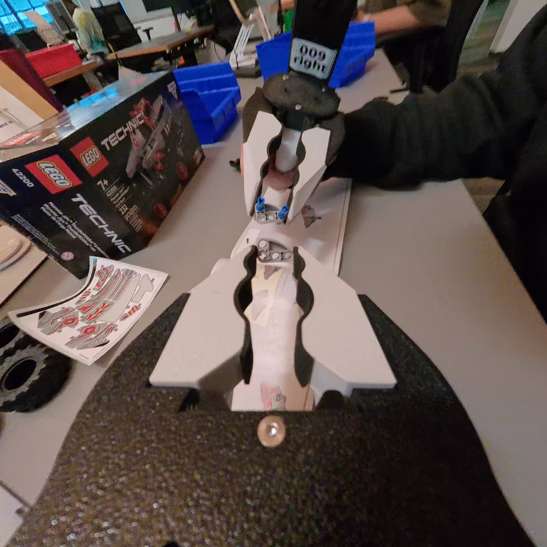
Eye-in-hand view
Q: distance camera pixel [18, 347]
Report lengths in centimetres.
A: The depth is 22.4 cm.
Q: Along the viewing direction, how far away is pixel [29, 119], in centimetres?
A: Somewhere near 30.4 cm.
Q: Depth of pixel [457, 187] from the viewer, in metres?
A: Looks like 0.303 m.
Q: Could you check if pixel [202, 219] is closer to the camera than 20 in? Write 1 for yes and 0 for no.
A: 1
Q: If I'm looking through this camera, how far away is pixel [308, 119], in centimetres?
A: The camera is 21.5 cm from pixel [308, 119].
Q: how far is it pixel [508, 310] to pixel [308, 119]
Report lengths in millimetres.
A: I'd say 244 mm.
